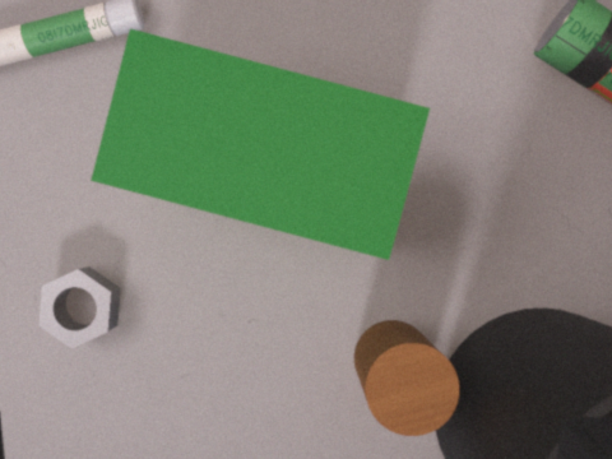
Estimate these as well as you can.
Q1. How far from the marker @ 14,43 is the block @ 259,144 (metres)? Answer in JSON.
A1. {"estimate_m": 0.118}

Q2. For this image, is the camera closer to the block @ 259,144 or not, when compared with the marker @ 14,43? Answer in JSON.
A2. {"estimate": true}

Q3. Camera distance of the cylinder @ 404,379 (metres)? Answer in JSON.
A3. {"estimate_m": 0.208}

